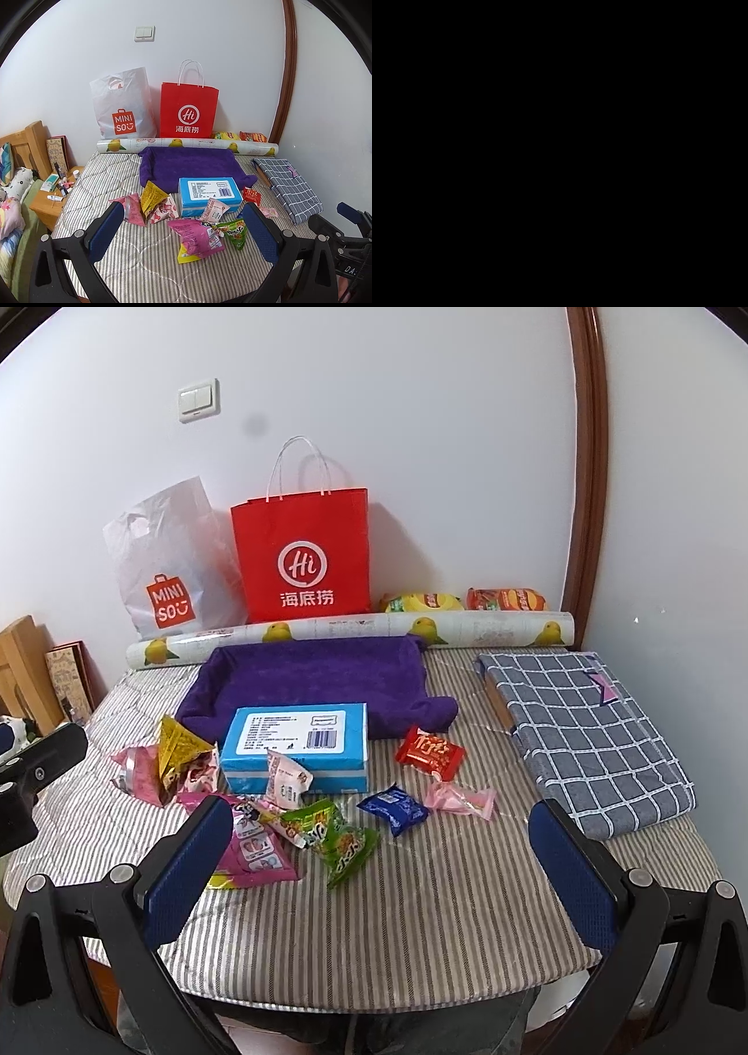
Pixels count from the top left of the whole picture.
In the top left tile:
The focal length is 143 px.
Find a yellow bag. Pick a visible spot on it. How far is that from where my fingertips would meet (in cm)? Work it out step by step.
Where the fingertips would meet: pixel (183, 199), depth ~ 13.1 cm
Yellow bag: pixel (150, 195), depth ~ 32.0 cm
Ahead = object depth - fingertip depth = 32.0 - 13.1 = 18.9 cm
Right of the fingertips ~ -7.5 cm
Down from the fingertips ~ 4.4 cm
Straight-line distance = sqrt(ahead**2 + right**2 + down**2) = sqrt(18.9**2 + (-7.5)**2 + 4.4**2) = 20.8 cm
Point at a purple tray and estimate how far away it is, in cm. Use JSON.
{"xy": [190, 163], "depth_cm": 53.9}
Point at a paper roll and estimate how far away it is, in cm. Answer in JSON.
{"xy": [186, 144], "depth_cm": 56.5}
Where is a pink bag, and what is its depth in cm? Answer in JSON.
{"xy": [198, 235], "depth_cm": 24.9}
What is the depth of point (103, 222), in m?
0.075
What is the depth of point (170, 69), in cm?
54.0
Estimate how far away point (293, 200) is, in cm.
36.8
